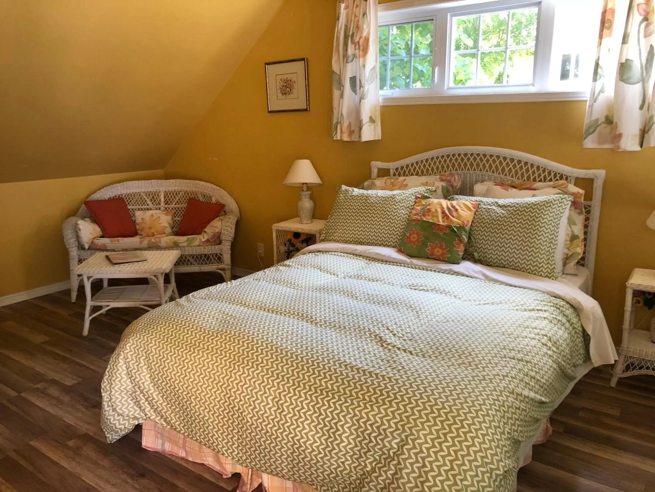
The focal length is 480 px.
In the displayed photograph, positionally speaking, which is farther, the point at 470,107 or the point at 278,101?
the point at 278,101

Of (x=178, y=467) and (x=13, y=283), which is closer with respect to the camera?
(x=178, y=467)

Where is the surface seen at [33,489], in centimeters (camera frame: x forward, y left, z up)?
(184, 114, -94)

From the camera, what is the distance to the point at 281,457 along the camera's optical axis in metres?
1.53

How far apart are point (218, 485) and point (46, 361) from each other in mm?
1638

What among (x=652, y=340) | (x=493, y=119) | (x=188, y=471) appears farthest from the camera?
(x=493, y=119)

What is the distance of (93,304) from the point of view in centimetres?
311

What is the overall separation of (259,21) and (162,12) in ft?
2.74

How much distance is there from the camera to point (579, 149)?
8.80 ft

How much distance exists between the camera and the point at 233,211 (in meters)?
4.12

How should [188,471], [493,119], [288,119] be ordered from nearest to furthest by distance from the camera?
1. [188,471]
2. [493,119]
3. [288,119]

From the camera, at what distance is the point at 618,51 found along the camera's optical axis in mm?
2434

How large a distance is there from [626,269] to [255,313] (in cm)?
212

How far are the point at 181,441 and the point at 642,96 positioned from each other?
2.68 metres

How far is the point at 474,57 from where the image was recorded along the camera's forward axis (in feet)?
9.88

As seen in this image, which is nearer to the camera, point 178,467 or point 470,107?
point 178,467

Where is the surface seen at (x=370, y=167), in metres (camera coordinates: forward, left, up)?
(3.39, -0.31, 0.56)

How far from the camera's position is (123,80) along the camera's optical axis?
3.31 meters

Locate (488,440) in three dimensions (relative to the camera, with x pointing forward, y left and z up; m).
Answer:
(1.28, -0.43, -0.52)

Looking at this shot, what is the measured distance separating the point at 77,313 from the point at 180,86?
1.91 metres

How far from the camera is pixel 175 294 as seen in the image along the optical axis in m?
3.54

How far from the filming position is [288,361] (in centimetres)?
159

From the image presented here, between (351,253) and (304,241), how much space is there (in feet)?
3.11
